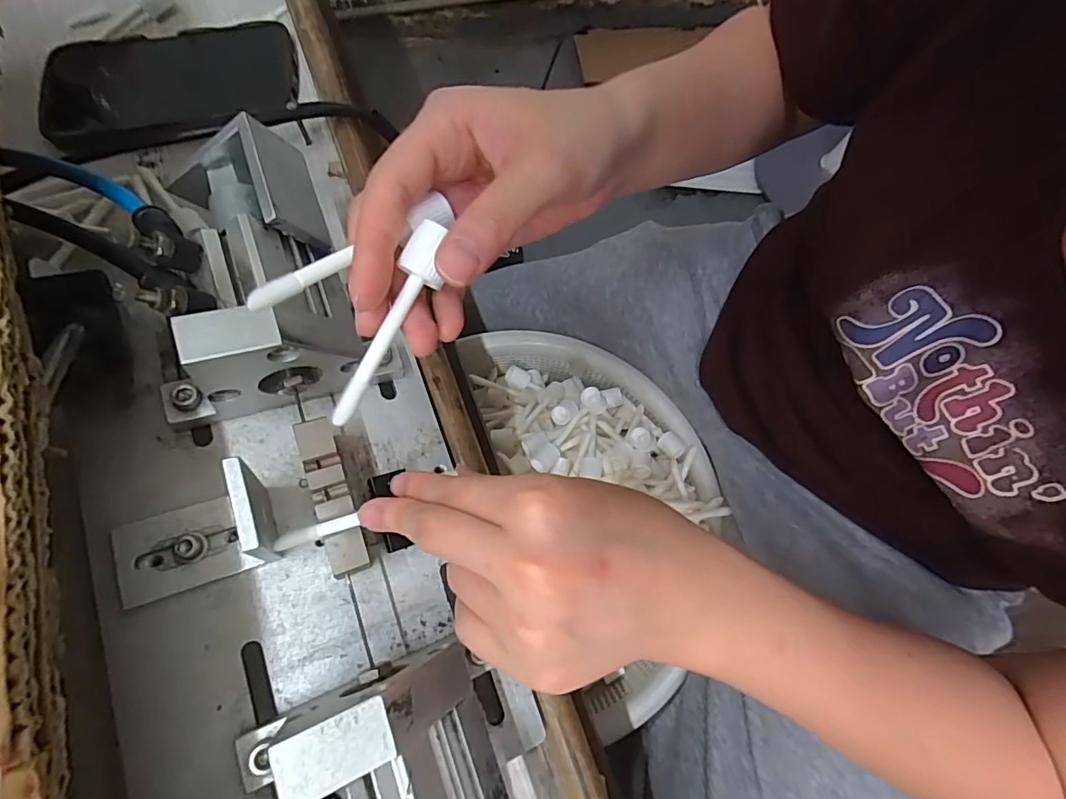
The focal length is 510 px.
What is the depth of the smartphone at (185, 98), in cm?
34.9
